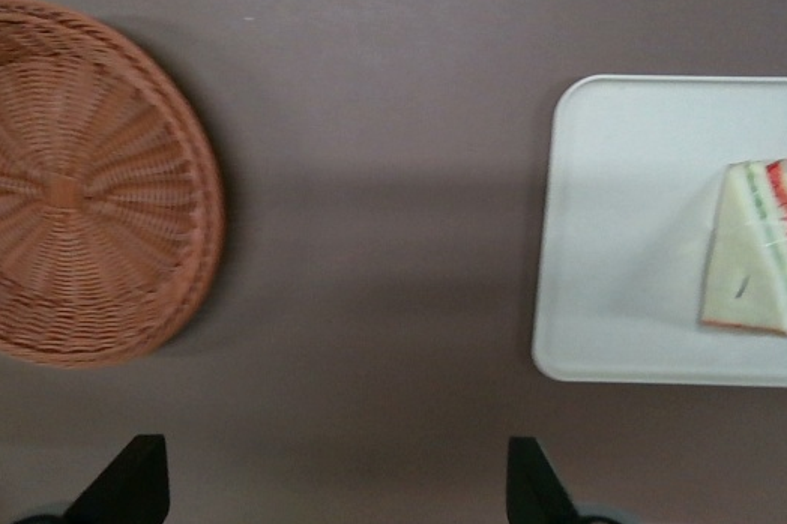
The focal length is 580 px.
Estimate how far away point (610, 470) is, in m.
0.562
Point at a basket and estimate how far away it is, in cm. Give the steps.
Position in the image: (62, 216)
Edge pixels: (62, 8), (62, 365)
Size in the image = 365 - 8 = 357 px
Real size ≈ 28.7 cm
Distance from the camera = focal length × real size / size in the image = 580 × 28.7 / 357 = 46.6 cm
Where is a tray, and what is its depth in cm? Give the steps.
Position in the image: (643, 144)
Edge pixels: (697, 383), (701, 77)
Size in the image = √((701 - 697)² + (383 - 77)²) = 306 px
Real size ≈ 26.7 cm
Distance from the camera = focal length × real size / size in the image = 580 × 26.7 / 306 = 50.6 cm
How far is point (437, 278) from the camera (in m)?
0.512
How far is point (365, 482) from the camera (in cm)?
58.3
